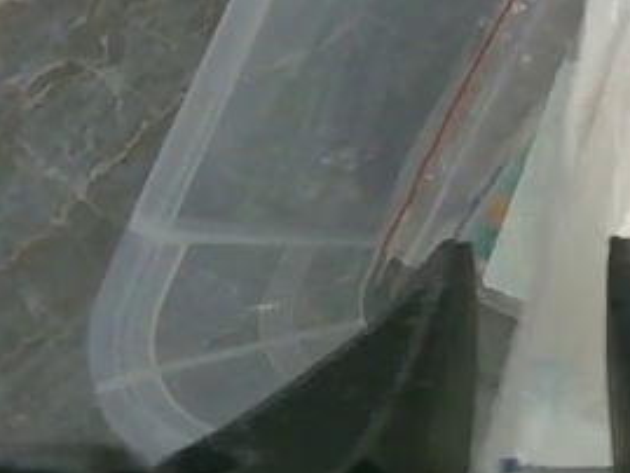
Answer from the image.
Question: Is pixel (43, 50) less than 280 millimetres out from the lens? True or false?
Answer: False.

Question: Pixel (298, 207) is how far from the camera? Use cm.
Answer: Estimated at 24.3 centimetres.

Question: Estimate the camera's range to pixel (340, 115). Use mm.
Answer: Roughly 239 millimetres from the viewpoint.

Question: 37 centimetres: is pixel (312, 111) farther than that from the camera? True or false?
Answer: False.

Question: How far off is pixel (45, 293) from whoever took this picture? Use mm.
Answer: Around 359 millimetres.

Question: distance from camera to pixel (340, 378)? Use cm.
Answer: It's 9.6 centimetres away.

